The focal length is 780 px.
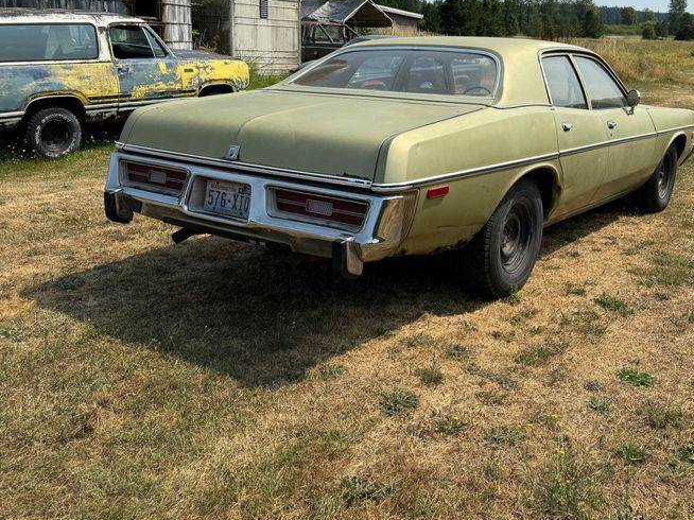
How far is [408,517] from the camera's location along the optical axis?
2.70 meters

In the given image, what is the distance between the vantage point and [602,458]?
3009 mm

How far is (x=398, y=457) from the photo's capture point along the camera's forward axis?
304 centimetres

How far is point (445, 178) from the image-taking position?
149 inches

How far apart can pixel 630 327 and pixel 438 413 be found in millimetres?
1527

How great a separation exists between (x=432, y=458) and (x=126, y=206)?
234cm

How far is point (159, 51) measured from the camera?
10.1 metres

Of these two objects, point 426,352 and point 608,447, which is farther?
point 426,352

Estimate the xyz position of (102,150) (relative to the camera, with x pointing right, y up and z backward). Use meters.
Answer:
(-2.98, 1.35, -9.77)

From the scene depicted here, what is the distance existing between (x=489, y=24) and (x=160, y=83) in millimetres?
52385

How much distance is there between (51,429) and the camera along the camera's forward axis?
3.25 m

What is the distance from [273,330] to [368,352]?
55cm

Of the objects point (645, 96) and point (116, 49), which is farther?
point (645, 96)

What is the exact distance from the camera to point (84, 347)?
3.99 metres

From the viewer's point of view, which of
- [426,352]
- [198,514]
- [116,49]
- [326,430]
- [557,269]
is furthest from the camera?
[116,49]

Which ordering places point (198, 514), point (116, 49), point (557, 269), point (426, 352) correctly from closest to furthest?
point (198, 514) < point (426, 352) < point (557, 269) < point (116, 49)

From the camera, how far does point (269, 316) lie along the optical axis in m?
4.36

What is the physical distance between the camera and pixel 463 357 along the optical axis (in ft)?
12.9

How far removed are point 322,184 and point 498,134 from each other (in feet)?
3.64

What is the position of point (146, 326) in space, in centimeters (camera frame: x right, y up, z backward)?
(-106, -35, -426)

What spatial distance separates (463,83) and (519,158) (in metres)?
0.64

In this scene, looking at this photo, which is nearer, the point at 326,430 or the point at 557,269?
the point at 326,430

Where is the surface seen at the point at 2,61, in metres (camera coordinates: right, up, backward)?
(-3.64, 2.12, -8.50)
